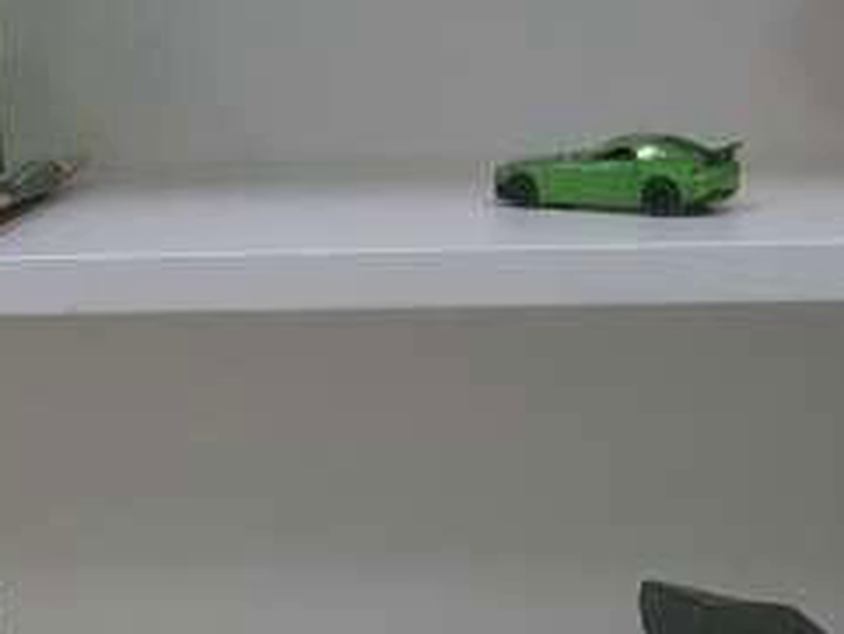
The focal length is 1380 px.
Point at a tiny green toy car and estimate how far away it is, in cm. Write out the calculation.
Location: (646, 169)
Edges: (499, 175), (740, 175)
Apparent size = 740 − 499 = 241 px
Physical size ≈ 7.9 cm
Depth = focal length × physical size ÷ apparent size = 1380 × 7.9 ÷ 241 = 45.2 cm
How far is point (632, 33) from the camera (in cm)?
61.9
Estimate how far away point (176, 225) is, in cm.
46.8
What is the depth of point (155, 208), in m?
0.517
